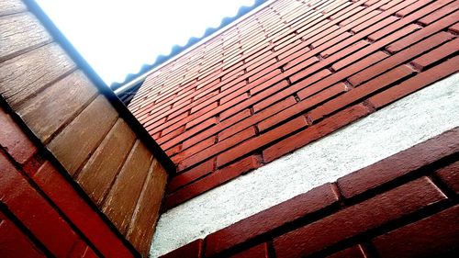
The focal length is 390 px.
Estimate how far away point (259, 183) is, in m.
0.636
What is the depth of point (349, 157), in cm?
57.8
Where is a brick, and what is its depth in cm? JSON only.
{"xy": [271, 218], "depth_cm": 55.7}
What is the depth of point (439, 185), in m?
0.469
